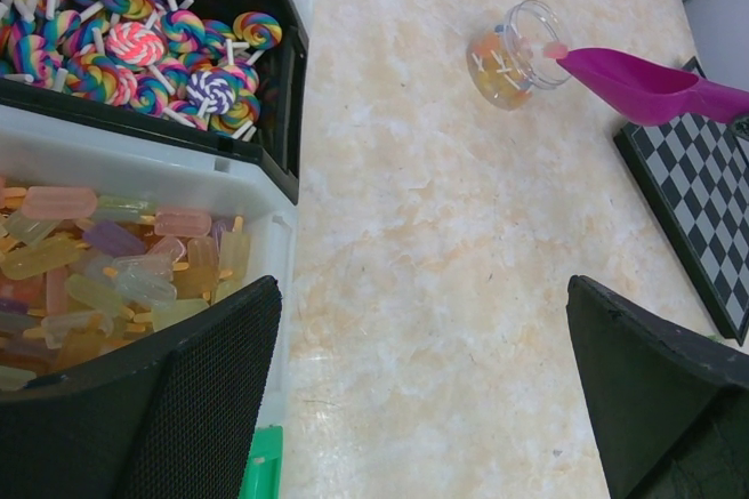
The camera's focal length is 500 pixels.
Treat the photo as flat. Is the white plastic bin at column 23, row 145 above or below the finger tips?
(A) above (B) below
A

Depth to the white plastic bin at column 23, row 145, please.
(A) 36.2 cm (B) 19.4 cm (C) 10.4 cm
B

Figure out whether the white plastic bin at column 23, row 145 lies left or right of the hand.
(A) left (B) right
A

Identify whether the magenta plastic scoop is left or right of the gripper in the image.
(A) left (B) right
B

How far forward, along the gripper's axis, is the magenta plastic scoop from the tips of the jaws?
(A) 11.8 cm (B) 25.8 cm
B

